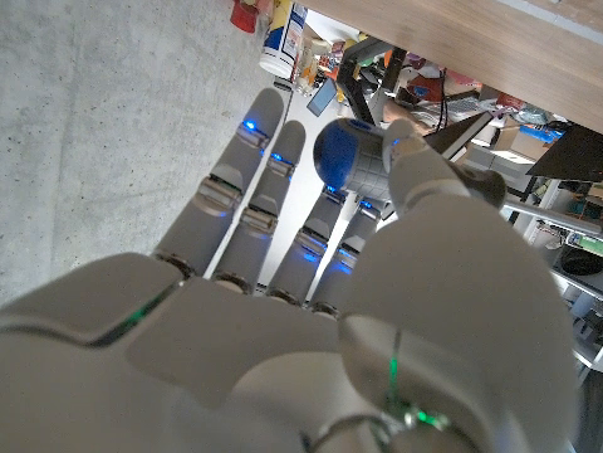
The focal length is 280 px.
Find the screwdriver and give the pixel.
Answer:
(351,154)

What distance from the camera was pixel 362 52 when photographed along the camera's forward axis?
2.516ft

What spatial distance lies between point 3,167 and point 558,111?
1.010m

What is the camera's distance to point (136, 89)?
0.659 metres

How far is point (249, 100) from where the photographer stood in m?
1.401

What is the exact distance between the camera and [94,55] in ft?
1.762

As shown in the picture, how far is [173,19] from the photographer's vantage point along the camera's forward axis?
70.4 cm

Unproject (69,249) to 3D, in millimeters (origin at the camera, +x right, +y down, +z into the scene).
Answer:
(-474, 46, 622)

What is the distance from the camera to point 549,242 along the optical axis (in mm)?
1997

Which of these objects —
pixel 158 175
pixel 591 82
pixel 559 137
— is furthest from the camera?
pixel 559 137

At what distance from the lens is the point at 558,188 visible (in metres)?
1.936

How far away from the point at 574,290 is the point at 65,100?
258.8cm

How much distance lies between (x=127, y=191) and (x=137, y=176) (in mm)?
44

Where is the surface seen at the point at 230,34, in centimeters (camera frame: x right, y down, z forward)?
(-23.8, -61.0, 100.4)

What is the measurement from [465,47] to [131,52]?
656mm

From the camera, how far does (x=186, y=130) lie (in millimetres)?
922

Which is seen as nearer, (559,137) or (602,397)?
(559,137)

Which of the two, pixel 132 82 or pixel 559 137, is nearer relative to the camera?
pixel 132 82
